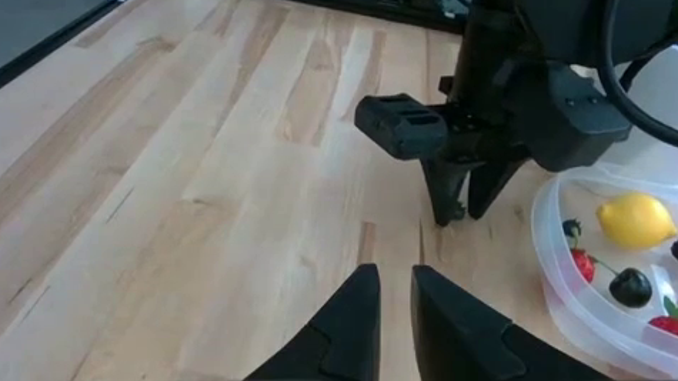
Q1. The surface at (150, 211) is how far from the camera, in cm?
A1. 32.4 cm

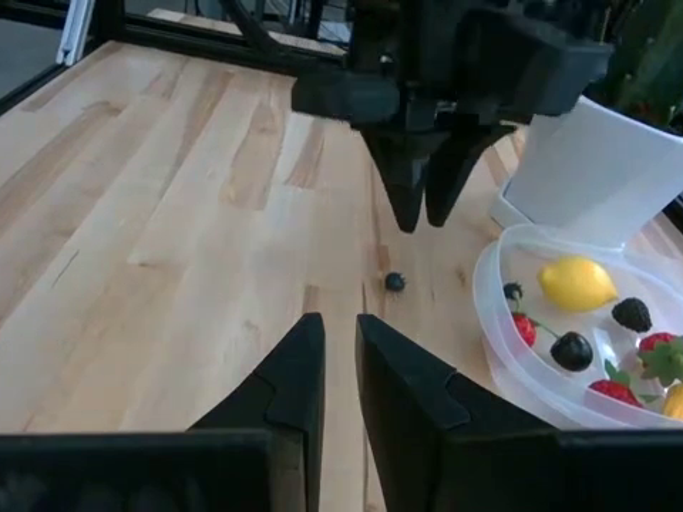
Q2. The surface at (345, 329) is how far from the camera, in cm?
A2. 32.2 cm

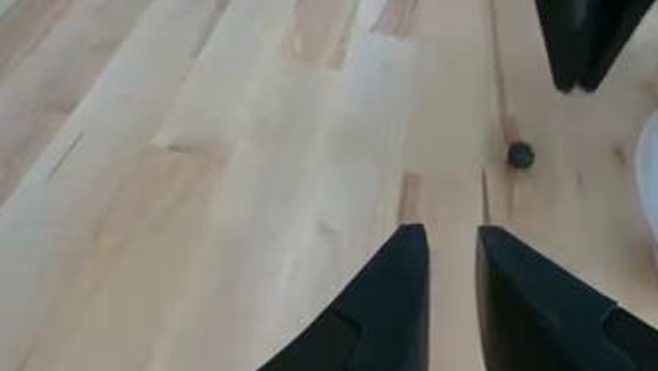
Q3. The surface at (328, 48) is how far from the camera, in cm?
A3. 41.7 cm

